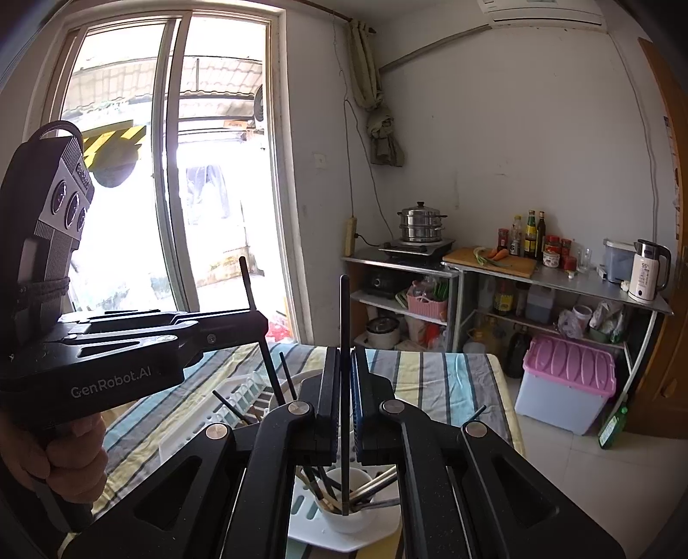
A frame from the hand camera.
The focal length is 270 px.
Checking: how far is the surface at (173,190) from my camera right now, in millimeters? ~974 mm
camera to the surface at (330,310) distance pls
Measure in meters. ~1.660 m
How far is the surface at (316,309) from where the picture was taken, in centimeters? ~158.9 cm
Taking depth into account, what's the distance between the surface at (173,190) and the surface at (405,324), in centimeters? ~157.7 cm
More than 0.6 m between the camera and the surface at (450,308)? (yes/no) Yes
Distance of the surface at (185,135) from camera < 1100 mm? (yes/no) No
